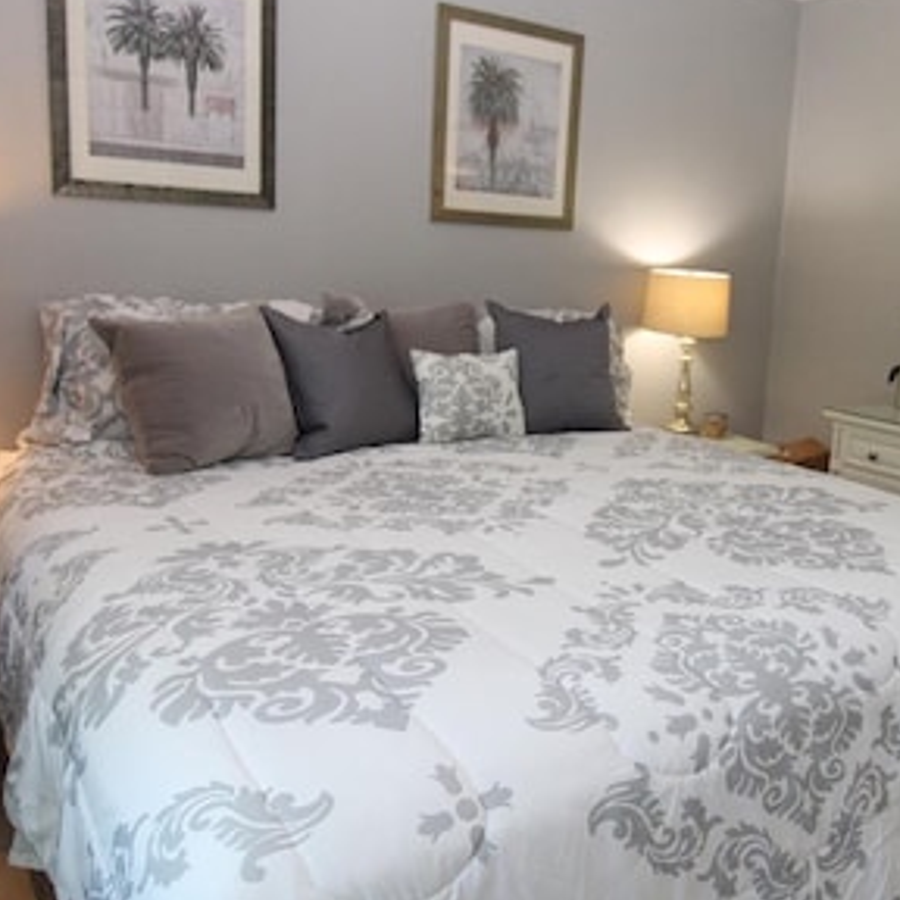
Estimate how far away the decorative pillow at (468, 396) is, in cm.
272.9
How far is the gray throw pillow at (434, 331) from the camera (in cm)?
284.4
